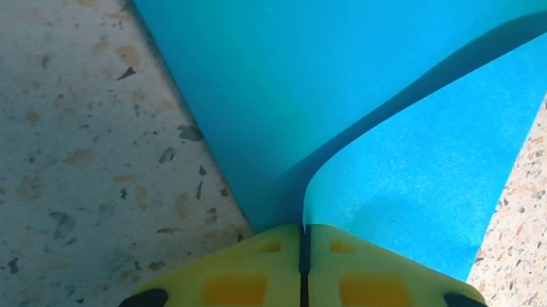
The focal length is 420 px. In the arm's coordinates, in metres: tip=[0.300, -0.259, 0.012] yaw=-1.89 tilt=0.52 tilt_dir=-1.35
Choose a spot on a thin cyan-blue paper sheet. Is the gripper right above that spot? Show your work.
Thin cyan-blue paper sheet: at (310, 20)
Going straight down, the gripper lands at: (301, 241)
Gap right in the picture ≈ 0.001 m
Gap up in the picture ≈ 0.050 m
Picture right, in the arm's axes = (cos(yaw), sin(yaw)) = (cos(-1.89), sin(-1.89)) = (-0.314, -0.949)
Picture up, in the arm's axes = (-sin(yaw), cos(yaw)) = (0.949, -0.314)
Move = gap right × picture right + gap up × picture up = 0.001 × (-0.314, -0.949) + 0.050 × (0.949, -0.314) = (0.047, -0.017) m
Target = tip + move = (0.300, -0.259) + (0.047, -0.017) = (0.347, -0.276) m
Length of the move = √(0.047² + (-0.017)²) = 0.050 m
Lined up (within 0.02 m)? 0.050 ≥ 0.02, so no
